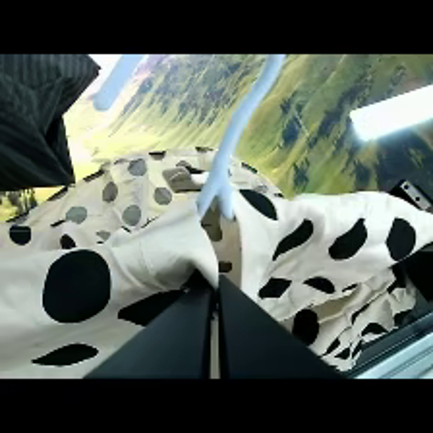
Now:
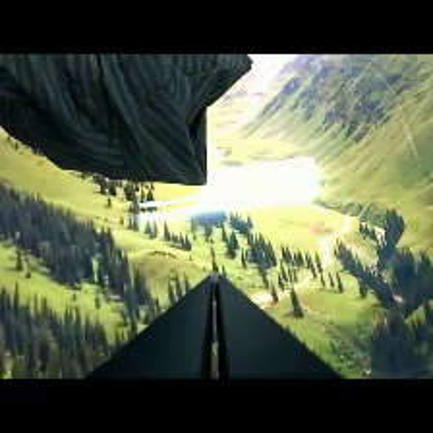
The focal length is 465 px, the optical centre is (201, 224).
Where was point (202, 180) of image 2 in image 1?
[68, 180]
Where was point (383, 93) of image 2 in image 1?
[227, 80]
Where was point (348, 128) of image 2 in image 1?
[200, 115]
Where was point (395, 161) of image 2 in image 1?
[243, 136]
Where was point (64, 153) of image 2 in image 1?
out of view
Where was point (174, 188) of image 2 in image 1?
[48, 190]
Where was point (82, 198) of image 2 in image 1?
out of view
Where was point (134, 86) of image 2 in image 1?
out of view
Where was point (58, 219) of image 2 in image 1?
out of view
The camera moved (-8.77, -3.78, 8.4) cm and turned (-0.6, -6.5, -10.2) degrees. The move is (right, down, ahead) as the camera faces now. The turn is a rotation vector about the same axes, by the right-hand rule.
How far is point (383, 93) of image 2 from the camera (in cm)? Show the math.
Same point in image 1: (227, 80)
Lens distortion: small
With the camera's turn undone = (227, 80) rotated by (0.6, 6.5, 10.2) degrees = (307, 84)
Shift in x = 307 - 383 = -76 px
Pixels from centre = 307 - 201 = 106 px
Depth = (focal length * move right - pixels from centre * move ahead) / shift = (465 * (-8.77) - 106 * 8.4) / (-76) = (-4078.05 - 890.4) / (-76) = -4968.45 / (-76) = 65.4 cm
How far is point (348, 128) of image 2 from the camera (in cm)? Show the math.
Same point in image 1: (200, 115)
Lens distortion: small
With the camera's turn undone = (200, 115) rotated by (0.6, 6.5, 10.2) degrees = (273, 115)
Shift in x = 273 - 348 = -75 px
Pixels from centre = 273 - 201 = 72 px
Depth = (focal length * move right - pixels from centre * move ahead) / shift = (465 * (-8.77) - 72 * 8.4) / (-75) = (-4078.05 - 604.8) / (-75) = -4682.85 / (-75) = 62.4 cm
